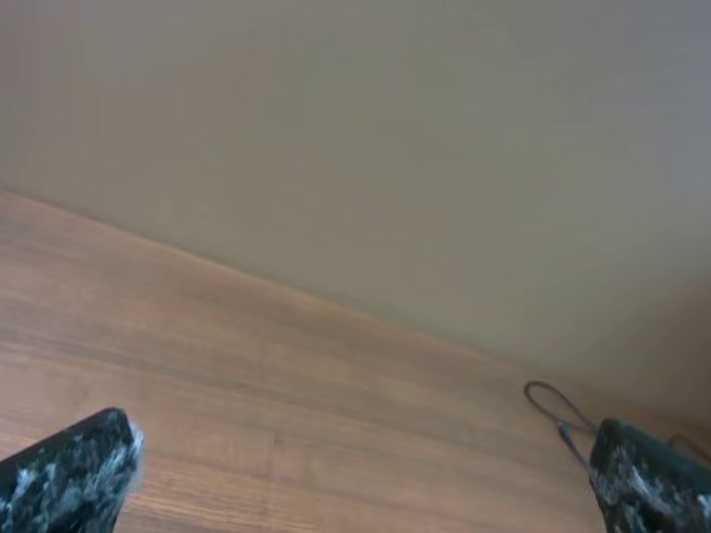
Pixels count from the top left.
pixel x=311, y=98 observed depth:
60 centimeters
Euclidean pixel x=105, y=267–pixel x=147, y=85:
22 centimeters
farther of pixel x=255, y=455 and pixel x=147, y=85:
pixel x=147, y=85
Euclidean distance pixel x=311, y=98 to pixel x=258, y=153:
10 centimeters
relative depth pixel x=653, y=280 wrt pixel x=258, y=153:
13 centimeters
